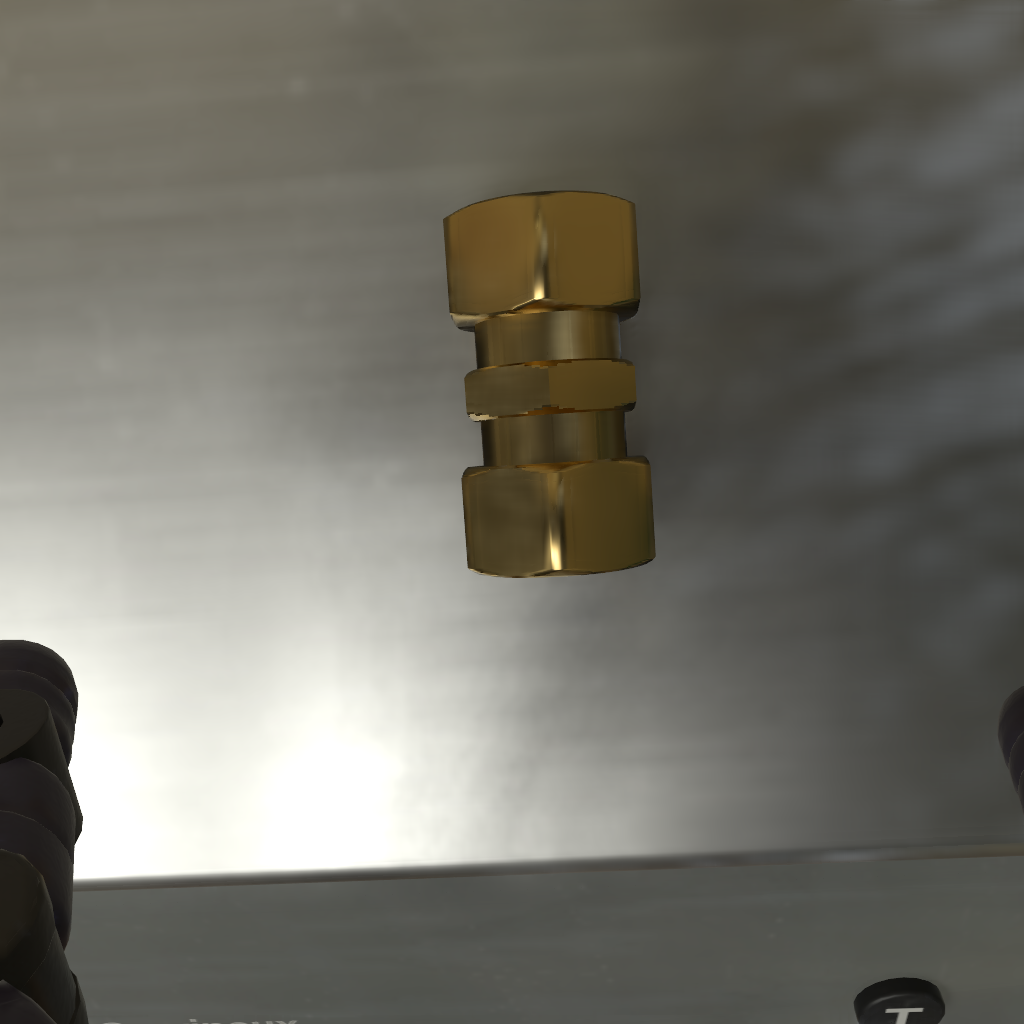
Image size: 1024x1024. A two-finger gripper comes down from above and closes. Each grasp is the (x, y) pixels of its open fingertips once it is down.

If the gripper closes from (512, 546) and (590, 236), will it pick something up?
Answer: No

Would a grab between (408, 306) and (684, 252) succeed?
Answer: Yes

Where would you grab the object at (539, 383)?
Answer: [[394, 405], [711, 380]]

